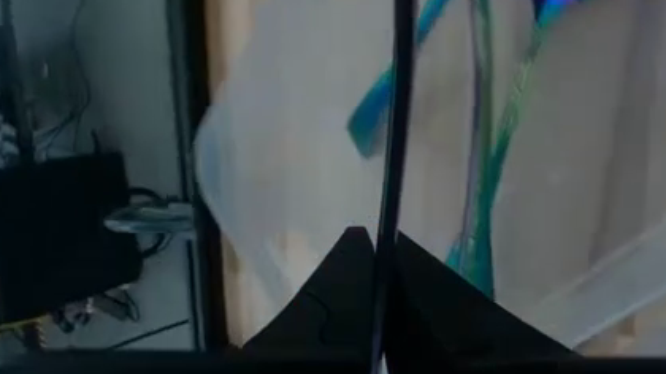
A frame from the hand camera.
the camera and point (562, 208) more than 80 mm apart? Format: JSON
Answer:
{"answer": true}
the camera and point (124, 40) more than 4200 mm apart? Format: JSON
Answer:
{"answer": false}
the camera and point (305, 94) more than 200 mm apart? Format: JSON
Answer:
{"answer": true}
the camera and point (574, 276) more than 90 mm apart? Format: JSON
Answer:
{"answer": true}
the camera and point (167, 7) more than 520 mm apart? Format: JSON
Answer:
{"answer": false}
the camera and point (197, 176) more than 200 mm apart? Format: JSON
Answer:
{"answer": true}
